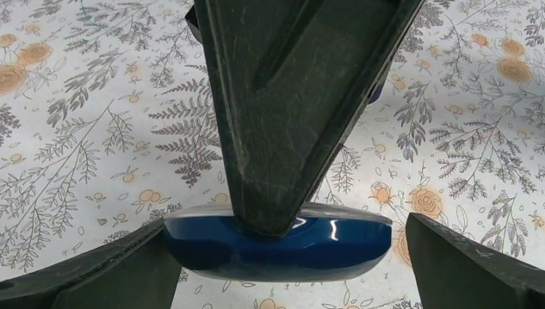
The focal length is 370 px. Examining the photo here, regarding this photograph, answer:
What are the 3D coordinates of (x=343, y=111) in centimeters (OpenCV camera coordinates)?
(1.7, -1.0, 8.7)

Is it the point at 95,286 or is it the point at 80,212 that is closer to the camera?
the point at 95,286

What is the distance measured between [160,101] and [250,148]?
29.7cm

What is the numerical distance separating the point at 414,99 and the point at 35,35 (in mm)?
401

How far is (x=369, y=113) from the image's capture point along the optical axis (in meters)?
0.359

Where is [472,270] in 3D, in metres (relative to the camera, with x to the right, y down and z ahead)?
(0.051, 0.030, 0.090)

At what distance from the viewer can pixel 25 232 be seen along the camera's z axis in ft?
0.936

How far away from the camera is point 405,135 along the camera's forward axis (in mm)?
344

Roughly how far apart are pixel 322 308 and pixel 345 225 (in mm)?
188

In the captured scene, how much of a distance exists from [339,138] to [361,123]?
10.83 inches

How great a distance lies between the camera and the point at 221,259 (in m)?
0.093

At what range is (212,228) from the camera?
0.307ft

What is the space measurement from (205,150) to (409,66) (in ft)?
0.781

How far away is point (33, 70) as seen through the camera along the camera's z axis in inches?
15.12

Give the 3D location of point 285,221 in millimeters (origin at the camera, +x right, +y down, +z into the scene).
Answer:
(3, 16, 86)

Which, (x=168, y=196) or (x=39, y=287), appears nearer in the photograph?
(x=39, y=287)

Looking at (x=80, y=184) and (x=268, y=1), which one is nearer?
(x=268, y=1)

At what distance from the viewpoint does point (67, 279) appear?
0.083 meters

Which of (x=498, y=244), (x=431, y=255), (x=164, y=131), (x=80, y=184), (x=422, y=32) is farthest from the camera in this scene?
(x=422, y=32)

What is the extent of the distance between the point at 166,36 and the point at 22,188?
208 millimetres

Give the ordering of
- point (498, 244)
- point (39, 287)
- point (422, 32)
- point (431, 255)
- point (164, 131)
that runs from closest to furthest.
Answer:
1. point (39, 287)
2. point (431, 255)
3. point (498, 244)
4. point (164, 131)
5. point (422, 32)

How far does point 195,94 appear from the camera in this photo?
0.370 m

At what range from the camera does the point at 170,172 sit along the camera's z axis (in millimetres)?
318
